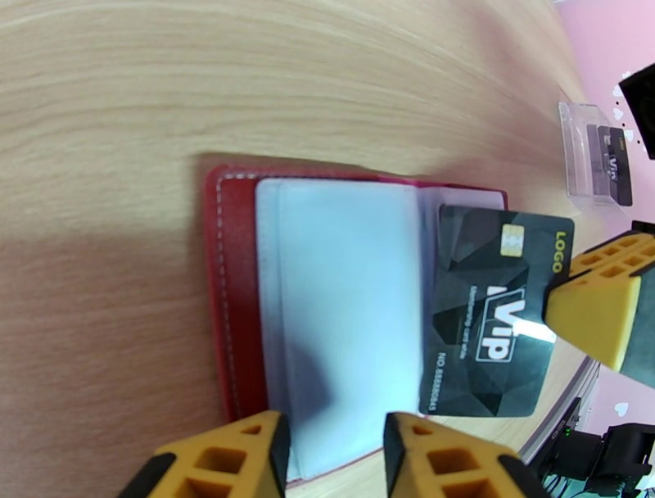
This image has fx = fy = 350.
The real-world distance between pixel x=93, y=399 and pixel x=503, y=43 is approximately 30.3 centimeters.
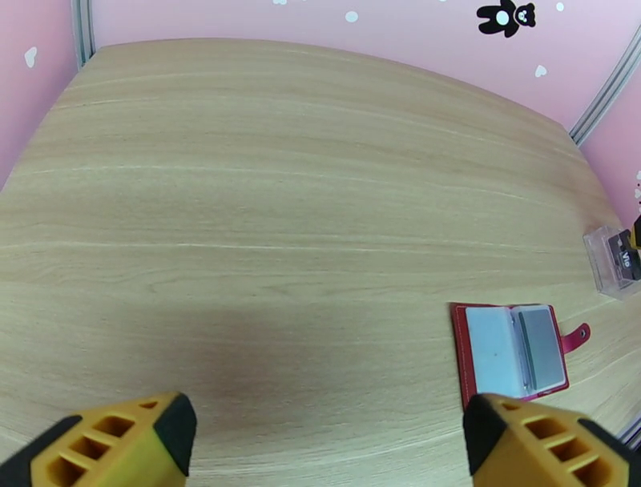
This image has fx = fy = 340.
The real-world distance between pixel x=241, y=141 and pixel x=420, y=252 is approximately 22.2 centimeters.
